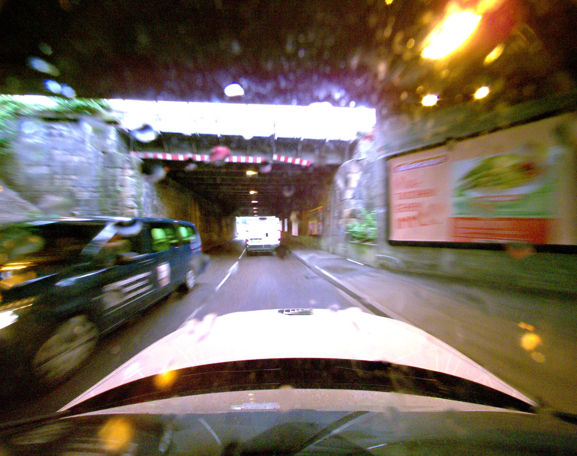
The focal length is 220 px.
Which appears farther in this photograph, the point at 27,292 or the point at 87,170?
the point at 87,170

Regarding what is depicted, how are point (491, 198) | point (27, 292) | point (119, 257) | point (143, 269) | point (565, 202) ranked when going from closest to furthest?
point (27, 292), point (119, 257), point (143, 269), point (565, 202), point (491, 198)

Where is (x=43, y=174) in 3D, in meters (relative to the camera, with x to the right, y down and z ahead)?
(-9.19, -1.91, 7.98)

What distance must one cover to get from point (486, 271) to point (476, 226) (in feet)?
3.57

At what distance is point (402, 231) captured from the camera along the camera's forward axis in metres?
6.58

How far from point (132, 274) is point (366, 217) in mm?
7518

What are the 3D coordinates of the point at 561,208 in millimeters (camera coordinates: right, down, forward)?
(5382, -357, 4312)

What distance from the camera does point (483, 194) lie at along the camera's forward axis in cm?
520

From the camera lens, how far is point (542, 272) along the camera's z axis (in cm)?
455

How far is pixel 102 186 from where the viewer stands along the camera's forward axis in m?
8.31

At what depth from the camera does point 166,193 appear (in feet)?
37.6

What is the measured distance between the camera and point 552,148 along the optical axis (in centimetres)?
441

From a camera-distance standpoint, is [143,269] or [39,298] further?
[143,269]

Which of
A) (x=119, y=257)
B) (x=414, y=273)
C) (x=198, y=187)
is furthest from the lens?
(x=198, y=187)

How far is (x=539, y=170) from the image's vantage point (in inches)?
179

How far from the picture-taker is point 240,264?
9.76 metres

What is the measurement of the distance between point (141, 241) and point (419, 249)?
22.4 ft

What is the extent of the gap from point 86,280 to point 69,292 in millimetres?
251

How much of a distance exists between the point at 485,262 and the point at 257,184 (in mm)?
12345

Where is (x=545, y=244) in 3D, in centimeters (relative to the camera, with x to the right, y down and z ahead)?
(523, 35, 446)

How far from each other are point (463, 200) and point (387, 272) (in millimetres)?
2738

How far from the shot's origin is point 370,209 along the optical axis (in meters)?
10.1

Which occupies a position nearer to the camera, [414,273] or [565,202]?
[565,202]
